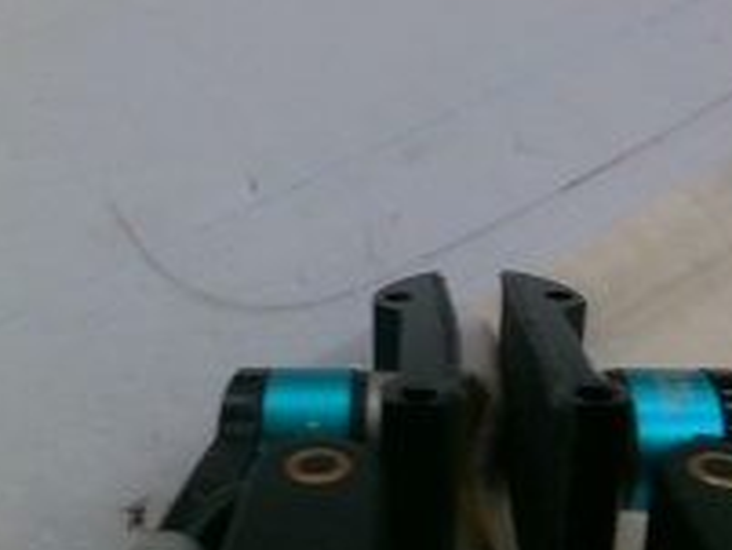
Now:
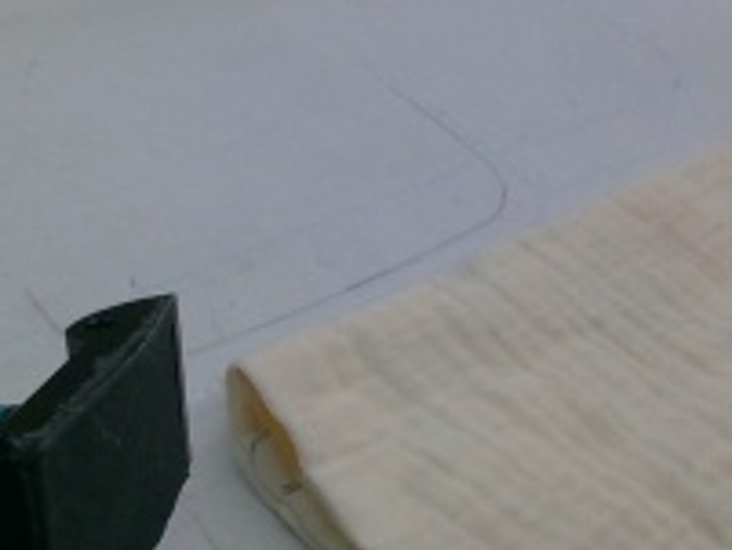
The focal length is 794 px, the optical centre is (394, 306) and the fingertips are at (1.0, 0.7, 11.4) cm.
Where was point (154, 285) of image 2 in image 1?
[286, 189]
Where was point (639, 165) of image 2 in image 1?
out of view
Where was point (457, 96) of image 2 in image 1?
out of view
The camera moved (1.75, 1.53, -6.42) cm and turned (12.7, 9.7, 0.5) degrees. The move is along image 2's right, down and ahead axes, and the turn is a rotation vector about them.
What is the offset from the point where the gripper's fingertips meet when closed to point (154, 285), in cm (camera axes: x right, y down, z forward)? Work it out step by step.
In image 1: (286, 189)
Lens distortion: small
With the camera's turn undone = (286, 189) rotated by (-12.7, -9.7, -0.5) degrees = (145, 367)
Disparity in y = 367 - 285 = 82 px
Pixels from centre = 367 - 306 = 61 px
Depth = (focal length · move down - pixels from centre · move ahead) / disparity = (794 · 1.53 - 61 · (-6.42)) / 82 = (1214.82 - (-391.62)) / 82 = 1606.44 / 82 = 19.6 cm
Right of the camera = (x - centre x) · depth / focal length = (154 - 394) · 19.6 / 794 = -5.9 cm
Down from the camera = (y - centre y) · depth / focal length = (285 - 306) · 19.6 / 794 = -0.5 cm
From the fingertips = (right, down, depth) - fingertips = (-5.9, -0.5, 19.6) - (1.0, 0.7, 11.4) = (-6.9, -1.2, 8.2) cm
Would the fingertips close on that exact spot? no
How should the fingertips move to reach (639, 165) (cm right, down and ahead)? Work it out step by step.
In image 1: out of view, so can't triangulate
Estimated depth ≈ 27.4 cm
Right of the camera = (x - centre x) · depth / focal length = (639 - 394) · 27.4 / 794 = 8.5 cm
Down from the camera = (y - centre y) · depth / focal length = (165 - 306) · 27.4 / 794 = -4.9 cm
From the fingertips = (right, down, depth) - fingertips = (8.5, -4.9, 27.4) - (1.0, 0.7, 11.4) = (7.5, -5.6, 16.0) cm
Would the fingertips close on that exact spot? no
